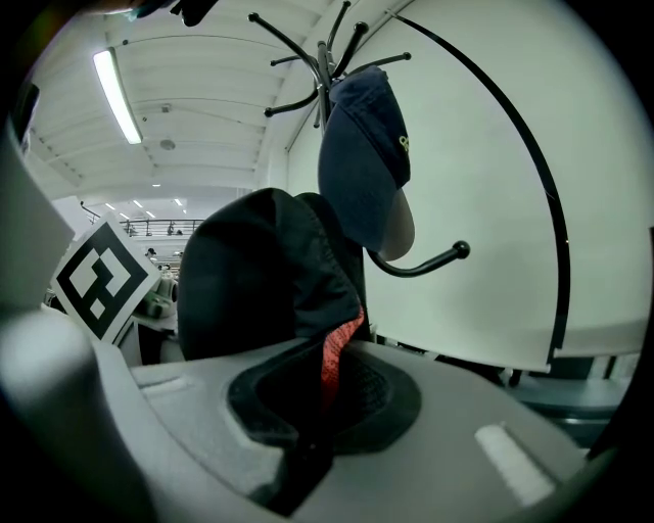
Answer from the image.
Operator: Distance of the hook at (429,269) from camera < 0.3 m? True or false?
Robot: true
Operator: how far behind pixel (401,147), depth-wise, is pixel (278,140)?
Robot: 1.437 m
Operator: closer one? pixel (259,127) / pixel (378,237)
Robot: pixel (378,237)
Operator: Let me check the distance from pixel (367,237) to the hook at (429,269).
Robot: 0.085 m
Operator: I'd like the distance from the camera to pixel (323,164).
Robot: 0.108 m
